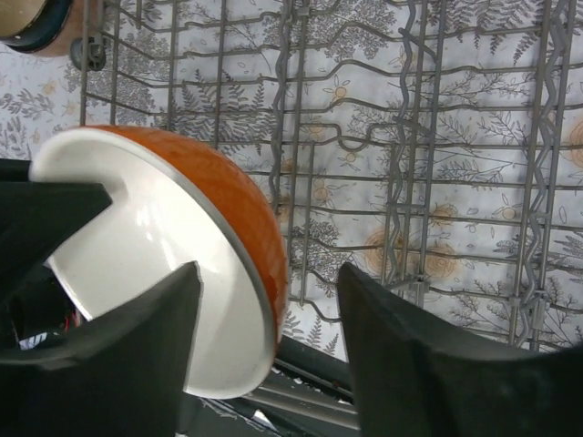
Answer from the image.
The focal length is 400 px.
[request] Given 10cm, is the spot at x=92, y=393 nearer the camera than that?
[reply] yes
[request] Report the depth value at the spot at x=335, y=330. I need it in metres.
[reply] It's roughly 0.362m from the lens.
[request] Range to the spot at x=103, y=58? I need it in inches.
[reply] Maybe 14.0in.
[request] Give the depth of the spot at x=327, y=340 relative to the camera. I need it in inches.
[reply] 14.3in from the camera.
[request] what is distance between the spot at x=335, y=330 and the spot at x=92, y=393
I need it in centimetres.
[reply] About 32.0cm, straight-line.
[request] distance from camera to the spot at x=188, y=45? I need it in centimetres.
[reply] The depth is 40.1cm.
